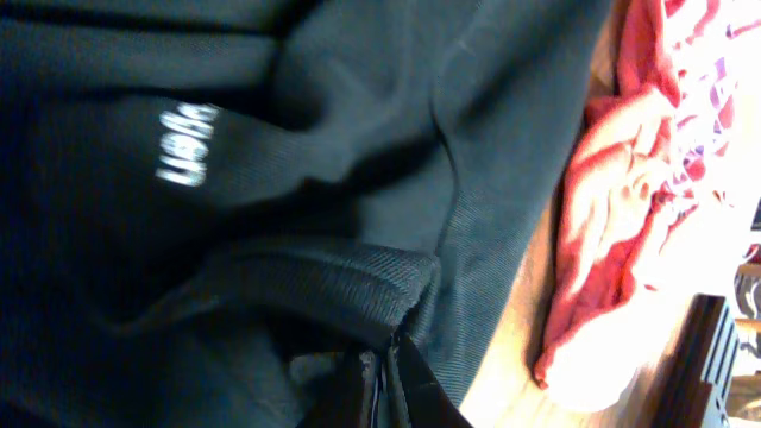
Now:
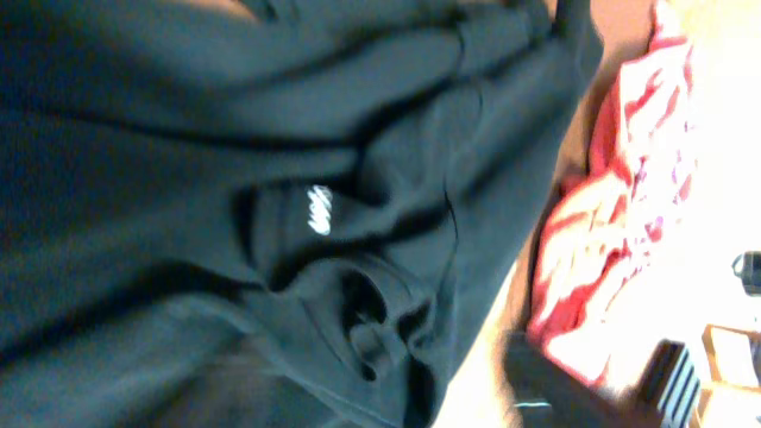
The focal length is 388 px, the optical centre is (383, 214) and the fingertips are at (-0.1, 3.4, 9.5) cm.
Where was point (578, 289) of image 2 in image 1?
[617, 246]
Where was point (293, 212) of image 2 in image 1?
[120, 148]
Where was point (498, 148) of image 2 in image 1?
[508, 46]
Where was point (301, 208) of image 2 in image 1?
[144, 144]
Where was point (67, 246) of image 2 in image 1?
out of view
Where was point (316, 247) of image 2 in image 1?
[181, 215]
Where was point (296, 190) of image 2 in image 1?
[135, 108]
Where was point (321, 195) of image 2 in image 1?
[196, 119]
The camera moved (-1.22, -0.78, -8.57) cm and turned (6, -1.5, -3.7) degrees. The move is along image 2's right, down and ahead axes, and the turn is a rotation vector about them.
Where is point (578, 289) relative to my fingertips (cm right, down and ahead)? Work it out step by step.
In image 1: (617, 246)
Lens distortion: small
With the camera's turn undone = (617, 246) rotated by (-6, 1.5, 3.7) degrees = (631, 304)
Disparity in x = 631 - 578 = 53 px
Pixels from centre = 631 - 383 = 248 px
Depth = (focal length · move right - pixels from centre · move ahead) / disparity = (388 · (-1.22) - 248 · (-8.57)) / 53 = (-473.36 - (-2125.36)) / 53 = 1652 / 53 = 31.2 cm
Right of the camera = (x - centre x) · depth / focal length = (578 - 383) · 31.2 / 388 = 15.7 cm
Down from the camera = (y - centre y) · depth / focal length = (289 - 214) · 31.2 / 388 = 6.0 cm
From the fingertips = (right, down, depth) - fingertips = (15.7, 6.0, 31.2) - (-0.1, 3.4, 9.5) = (15.8, 2.6, 21.7) cm
If I closed now, would that point be between the fingertips? no
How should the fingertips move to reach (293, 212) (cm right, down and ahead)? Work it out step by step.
In image 1: (120, 148)
Lens distortion: small
With the camera's turn undone = (120, 148) rotated by (-6, 1.5, 3.7) degrees = (141, 174)
Disparity in x = 141 - 293 = -152 px
Pixels from centre = 141 - 383 = -242 px
Depth = (focal length · move right - pixels from centre · move ahead) / disparity = (388 · (-1.22) - (-242) · (-8.57)) / (-152) = (-473.36 - 2073.94) / (-152) = -2547.3 / (-152) = 16.8 cm
Right of the camera = (x - centre x) · depth / focal length = (293 - 383) · 16.8 / 388 = -3.9 cm
Down from the camera = (y - centre y) · depth / focal length = (212 - 214) · 16.8 / 388 = -0.1 cm
From the fingertips = (right, down, depth) - fingertips = (-3.9, -0.1, 16.8) - (-0.1, 3.4, 9.5) = (-3.8, -3.5, 7.3) cm
If I closed now, would that point be between the fingertips? no
